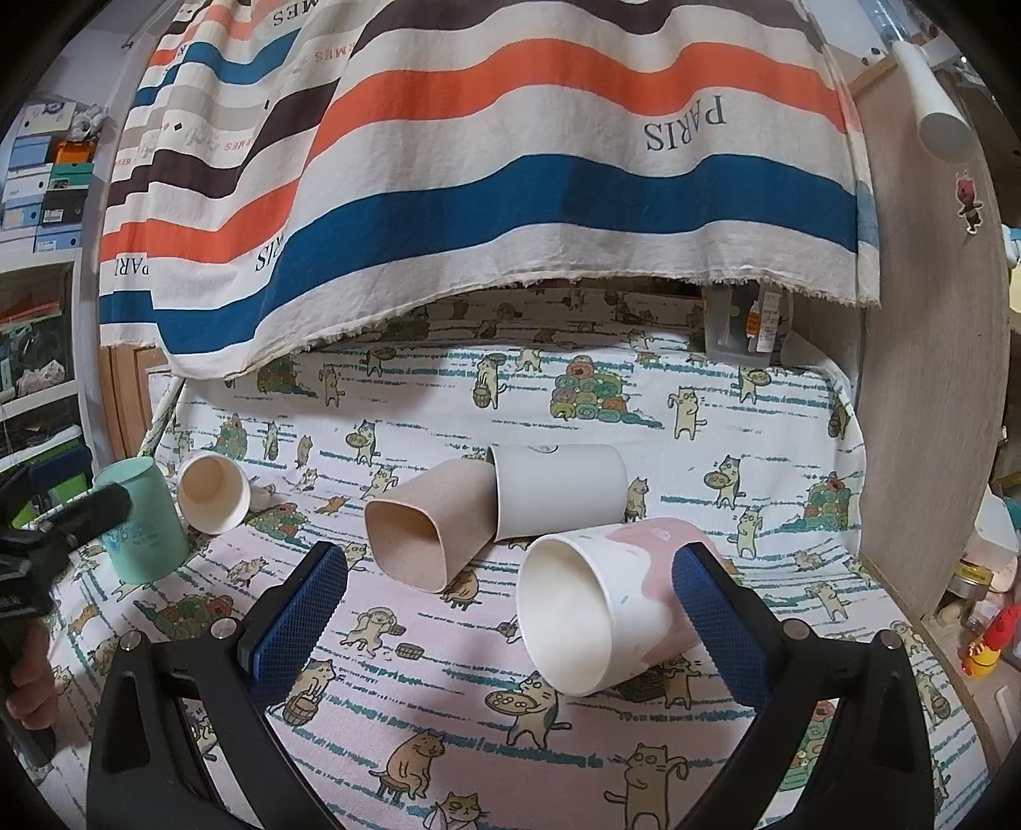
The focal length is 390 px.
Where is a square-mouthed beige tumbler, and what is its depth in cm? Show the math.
Pixel: (420, 546)
Edge pixels: (375, 561), (497, 498)
Size in the image = sqrt((497 - 375)^2 + (561 - 498)^2) = 137 px
Actual size ≈ 10.8 cm
Depth = focal length * actual size / size in the image = 390 * 10.8 / 137 = 30.7 cm
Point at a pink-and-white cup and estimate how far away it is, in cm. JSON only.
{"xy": [568, 601], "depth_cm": 21.0}
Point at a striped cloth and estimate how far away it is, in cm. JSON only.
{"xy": [324, 168], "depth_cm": 27.5}
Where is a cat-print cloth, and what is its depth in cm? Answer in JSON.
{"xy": [420, 716], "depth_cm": 15.8}
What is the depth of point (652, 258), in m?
0.357
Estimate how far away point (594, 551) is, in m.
0.160
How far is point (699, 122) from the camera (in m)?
0.247
